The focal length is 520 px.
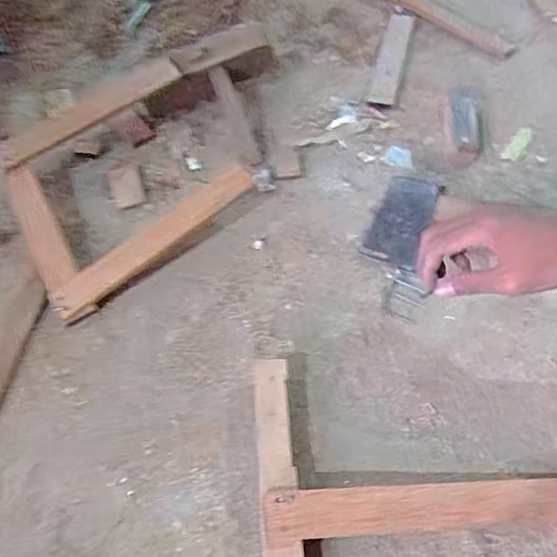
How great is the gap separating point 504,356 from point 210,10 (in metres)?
0.68

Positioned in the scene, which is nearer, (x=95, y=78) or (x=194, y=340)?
(x=194, y=340)

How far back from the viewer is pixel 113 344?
1.749ft

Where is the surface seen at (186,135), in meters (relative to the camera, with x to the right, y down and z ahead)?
(-0.121, -0.189, 0.694)

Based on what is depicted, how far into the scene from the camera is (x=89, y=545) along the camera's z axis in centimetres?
42.8

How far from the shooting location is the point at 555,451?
46.6 cm

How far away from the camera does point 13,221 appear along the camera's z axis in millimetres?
608

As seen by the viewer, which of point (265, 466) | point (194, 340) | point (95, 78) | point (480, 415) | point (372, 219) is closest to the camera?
point (265, 466)

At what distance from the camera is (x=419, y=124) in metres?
0.70

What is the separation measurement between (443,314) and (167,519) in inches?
13.01

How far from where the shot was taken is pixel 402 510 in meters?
0.42

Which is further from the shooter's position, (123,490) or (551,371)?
(551,371)

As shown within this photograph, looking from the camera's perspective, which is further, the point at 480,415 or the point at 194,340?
the point at 194,340

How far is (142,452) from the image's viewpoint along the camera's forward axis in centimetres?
47.3

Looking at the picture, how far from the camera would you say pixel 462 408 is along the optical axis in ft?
1.60

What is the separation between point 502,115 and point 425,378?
0.39m

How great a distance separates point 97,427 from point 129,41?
0.58 meters

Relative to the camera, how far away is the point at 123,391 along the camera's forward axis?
0.51 metres

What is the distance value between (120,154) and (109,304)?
0.746ft

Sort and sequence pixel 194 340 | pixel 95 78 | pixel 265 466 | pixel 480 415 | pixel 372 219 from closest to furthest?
pixel 265 466, pixel 480 415, pixel 194 340, pixel 372 219, pixel 95 78

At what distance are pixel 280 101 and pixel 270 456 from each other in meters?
0.48

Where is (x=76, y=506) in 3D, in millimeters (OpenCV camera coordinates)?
(-172, 195, 445)

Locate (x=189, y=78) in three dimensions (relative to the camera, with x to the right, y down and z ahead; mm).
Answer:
(-112, -253, 665)
